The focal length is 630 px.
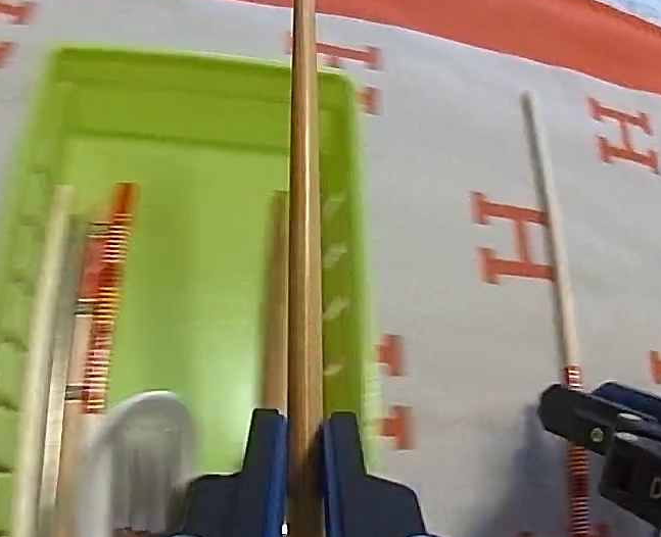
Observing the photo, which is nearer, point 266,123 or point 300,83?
point 300,83

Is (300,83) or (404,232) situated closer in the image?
(300,83)

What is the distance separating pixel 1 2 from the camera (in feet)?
0.835

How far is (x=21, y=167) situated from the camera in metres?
0.184

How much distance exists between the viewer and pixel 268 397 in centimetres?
21.7

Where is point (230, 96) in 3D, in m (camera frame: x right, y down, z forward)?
(-0.038, -0.066, 0.234)

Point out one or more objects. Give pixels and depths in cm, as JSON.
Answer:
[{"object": "lime-green tray", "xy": [17, 269], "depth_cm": 18.4}]

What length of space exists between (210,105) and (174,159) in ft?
0.091

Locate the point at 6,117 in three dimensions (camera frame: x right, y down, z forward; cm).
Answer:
(-13.6, -6.3, 23.5)

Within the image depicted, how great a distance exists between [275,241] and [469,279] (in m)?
0.083

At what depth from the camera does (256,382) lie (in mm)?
219

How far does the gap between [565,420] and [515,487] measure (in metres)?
0.034

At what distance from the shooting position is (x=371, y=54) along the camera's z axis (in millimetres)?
301

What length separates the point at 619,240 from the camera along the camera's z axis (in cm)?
29.5

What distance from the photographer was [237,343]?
0.733 ft

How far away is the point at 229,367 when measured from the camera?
0.219 meters

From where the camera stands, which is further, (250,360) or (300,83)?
(250,360)

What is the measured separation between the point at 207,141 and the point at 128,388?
106 mm
